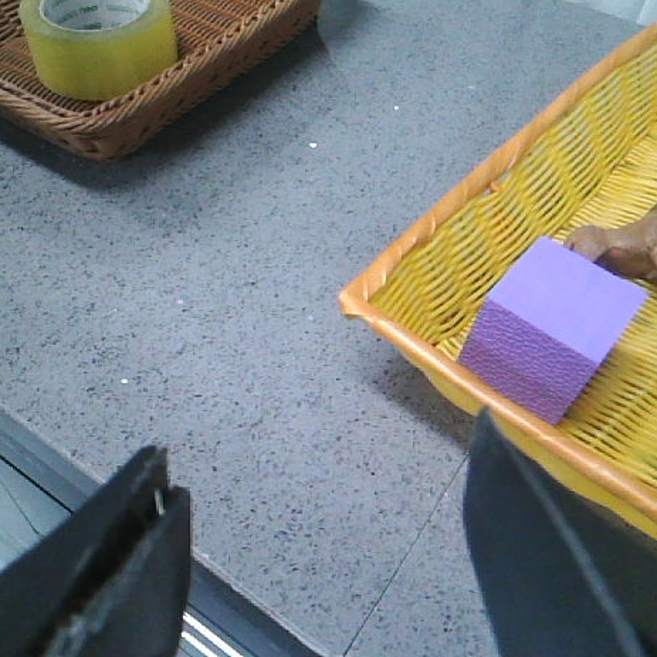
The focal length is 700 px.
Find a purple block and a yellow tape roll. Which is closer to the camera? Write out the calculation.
Purple block: pixel (558, 312), depth ≈ 33.3 cm
Yellow tape roll: pixel (101, 33), depth ≈ 49.6 cm
Depths: 33.3 < 49.6
Answer: purple block
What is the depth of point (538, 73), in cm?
60.8
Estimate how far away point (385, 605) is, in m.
0.32
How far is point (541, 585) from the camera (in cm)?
8.2
